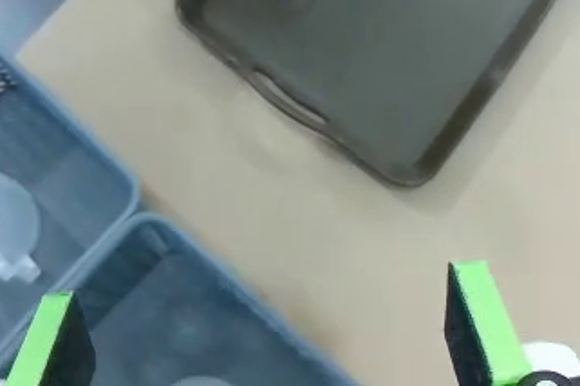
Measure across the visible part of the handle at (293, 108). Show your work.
Actual size: about 8.4 cm
Endpoints: (248, 74), (326, 132)
Size in the image = sqrt((326 - 248)^2 + (132 - 74)^2) = 97 px
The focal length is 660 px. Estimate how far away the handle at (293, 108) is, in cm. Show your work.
Distance = focal length * actual size / size in the image = 660 * 8.4 / 97 = 57.2 cm
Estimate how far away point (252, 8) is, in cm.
61.8
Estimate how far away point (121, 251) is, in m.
0.459
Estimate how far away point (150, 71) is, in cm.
61.4
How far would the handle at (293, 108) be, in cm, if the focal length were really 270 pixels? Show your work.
Distance = focal length * actual size / size in the image = 270 * 8.4 / 97 = 23.4 cm
